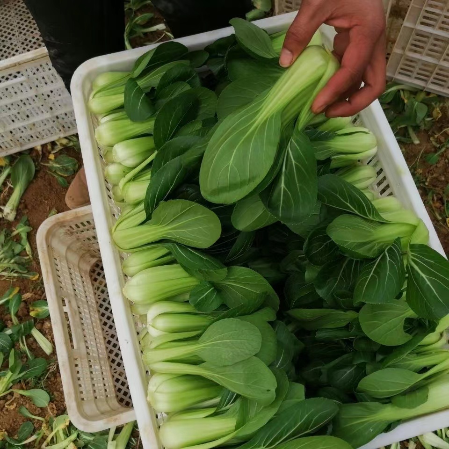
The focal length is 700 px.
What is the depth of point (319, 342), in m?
1.162
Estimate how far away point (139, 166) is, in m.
1.147
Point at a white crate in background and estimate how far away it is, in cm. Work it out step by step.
Pixel: (83, 322)
Edges: (61, 213), (104, 428)
Apparent size = sqrt((104 - 61)**2 + (428 - 213)**2) = 219 px
Real size ~ 43.1 cm
Distance from the camera = focal length * real size / apparent size = 700 * 43.1 / 219 = 137.8 cm
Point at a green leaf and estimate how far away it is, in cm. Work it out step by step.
Pixel: (231, 377)
Edges: (149, 365), (275, 385)
Apparent size = sqrt((275 - 149)**2 + (385 - 365)**2) = 128 px
Real size ~ 18.6 cm
Distance from the camera = focal length * real size / apparent size = 700 * 18.6 / 128 = 101.7 cm
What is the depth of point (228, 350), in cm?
102.3
